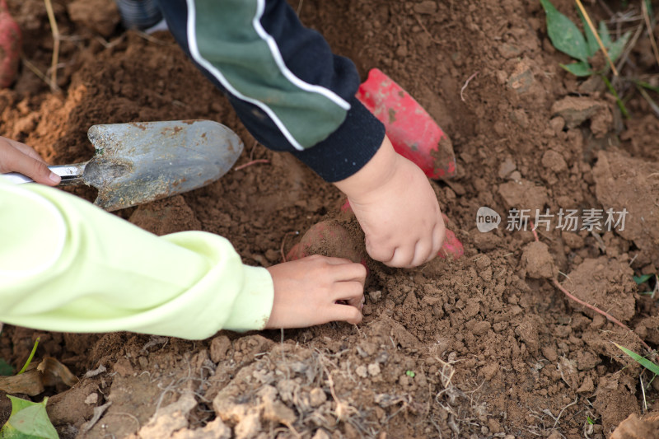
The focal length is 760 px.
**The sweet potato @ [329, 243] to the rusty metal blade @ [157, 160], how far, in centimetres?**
Just about 18.0 centimetres.

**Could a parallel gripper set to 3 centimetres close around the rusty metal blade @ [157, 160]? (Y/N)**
N

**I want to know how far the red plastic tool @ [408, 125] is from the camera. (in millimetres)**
Depth: 721 millimetres.

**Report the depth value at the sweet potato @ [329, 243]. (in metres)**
0.663 metres or so.

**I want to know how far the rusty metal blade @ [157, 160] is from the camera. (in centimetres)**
Somewhere near 70.3 centimetres.

